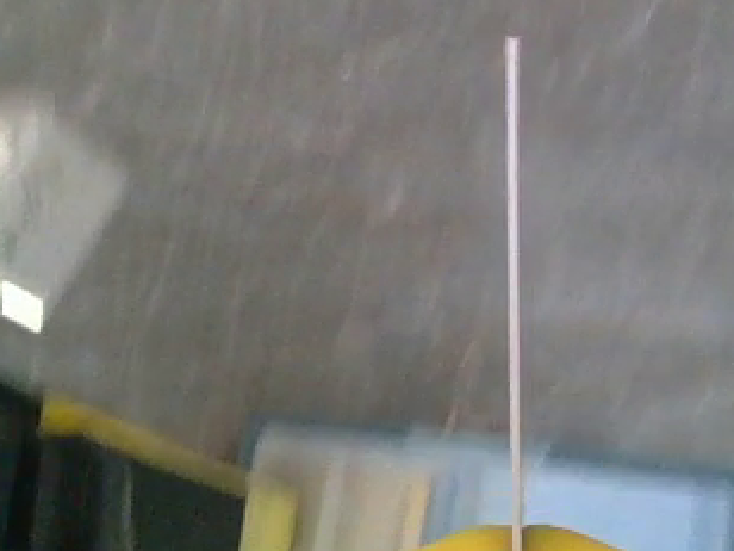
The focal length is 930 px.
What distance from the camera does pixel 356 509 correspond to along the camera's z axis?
0.257 metres

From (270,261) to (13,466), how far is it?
4.63 inches

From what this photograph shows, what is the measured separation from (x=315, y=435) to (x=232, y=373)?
0.128 ft

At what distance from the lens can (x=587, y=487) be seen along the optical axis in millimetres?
220

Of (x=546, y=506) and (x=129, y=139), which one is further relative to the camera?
(x=129, y=139)

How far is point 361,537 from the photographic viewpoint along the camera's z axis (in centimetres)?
25.3

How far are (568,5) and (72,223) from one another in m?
0.143

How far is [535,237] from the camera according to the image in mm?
246

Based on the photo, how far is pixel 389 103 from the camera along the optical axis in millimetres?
287

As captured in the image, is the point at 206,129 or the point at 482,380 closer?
the point at 482,380

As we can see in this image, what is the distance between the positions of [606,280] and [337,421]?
0.088 metres

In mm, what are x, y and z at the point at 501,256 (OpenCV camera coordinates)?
(37, -5, 250)

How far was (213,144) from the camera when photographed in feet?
1.077

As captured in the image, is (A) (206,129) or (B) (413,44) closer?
(B) (413,44)

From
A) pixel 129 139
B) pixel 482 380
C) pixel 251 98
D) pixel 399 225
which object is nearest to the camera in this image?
pixel 482 380

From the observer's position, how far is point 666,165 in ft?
0.748

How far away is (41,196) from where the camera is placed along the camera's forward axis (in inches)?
8.05

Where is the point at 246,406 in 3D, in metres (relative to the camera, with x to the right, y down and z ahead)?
(-0.035, 0.039, 0.290)

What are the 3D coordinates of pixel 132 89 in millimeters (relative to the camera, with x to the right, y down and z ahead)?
(-86, -70, 361)

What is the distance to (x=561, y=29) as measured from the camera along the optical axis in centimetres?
25.6

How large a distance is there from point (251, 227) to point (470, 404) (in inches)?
4.00

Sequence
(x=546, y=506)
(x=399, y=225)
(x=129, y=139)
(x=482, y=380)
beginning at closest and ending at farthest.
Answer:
(x=546, y=506), (x=482, y=380), (x=399, y=225), (x=129, y=139)
